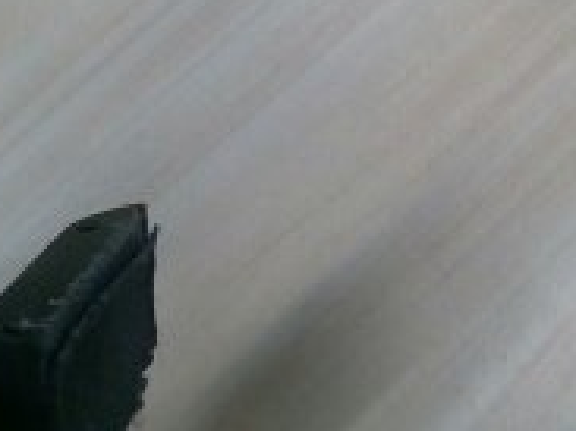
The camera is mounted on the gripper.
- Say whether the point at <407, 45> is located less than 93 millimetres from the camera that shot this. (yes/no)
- No.
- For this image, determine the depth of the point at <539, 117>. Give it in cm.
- 16.0 centimetres.
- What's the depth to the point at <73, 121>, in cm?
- 15.3 centimetres.
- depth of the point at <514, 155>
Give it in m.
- 0.158 metres.
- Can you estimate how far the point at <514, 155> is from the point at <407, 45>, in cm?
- 3.7 centimetres.
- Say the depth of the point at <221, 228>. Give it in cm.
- 15.0 centimetres.
